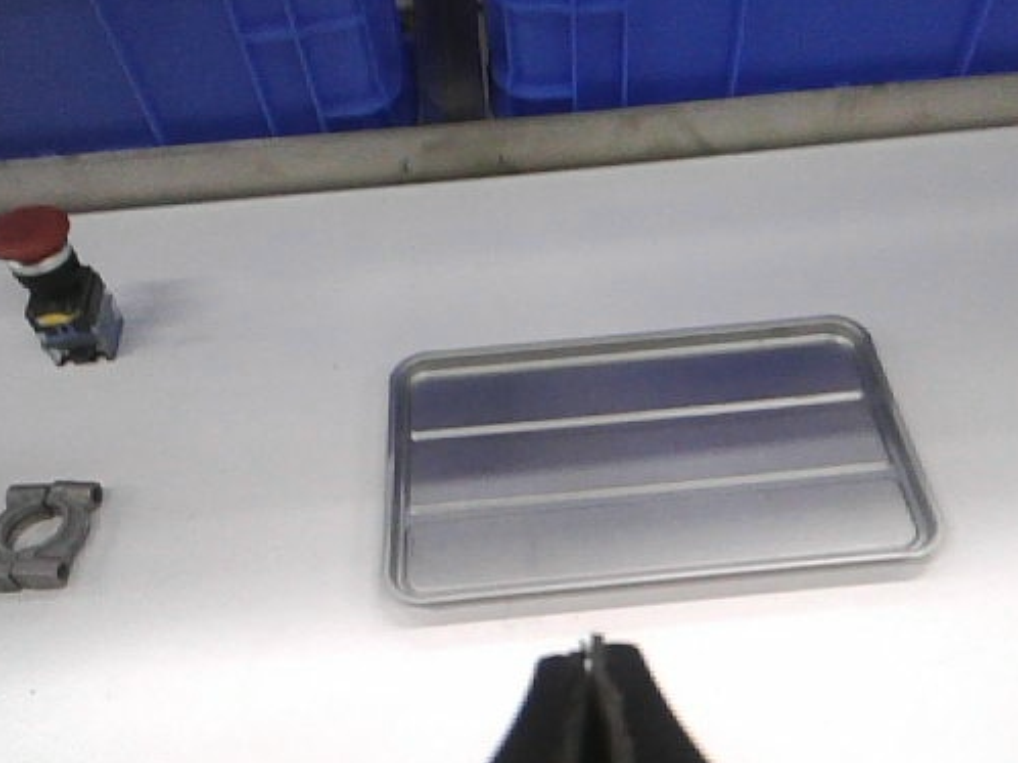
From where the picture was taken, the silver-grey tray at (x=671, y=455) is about 460 mm away.
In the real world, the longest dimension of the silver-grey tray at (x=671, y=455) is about 233 mm.
